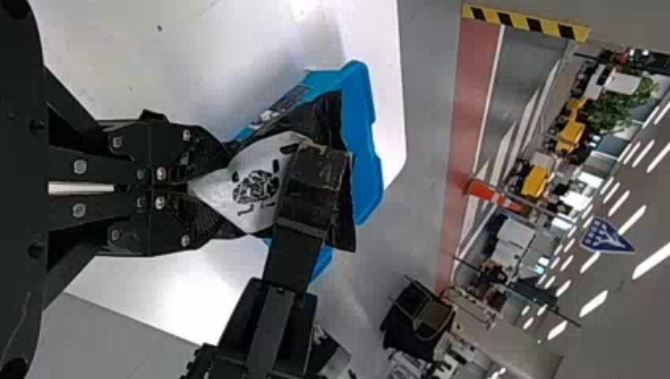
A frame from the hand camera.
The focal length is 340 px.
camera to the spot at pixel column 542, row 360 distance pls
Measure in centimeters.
540.3 cm
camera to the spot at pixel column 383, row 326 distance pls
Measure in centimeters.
471.4 cm
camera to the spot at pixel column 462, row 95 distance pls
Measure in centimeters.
316.6 cm
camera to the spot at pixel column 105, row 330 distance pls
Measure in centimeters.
138.3 cm
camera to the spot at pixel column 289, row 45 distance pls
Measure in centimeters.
42.5 cm
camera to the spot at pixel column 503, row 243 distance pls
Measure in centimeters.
725.2 cm
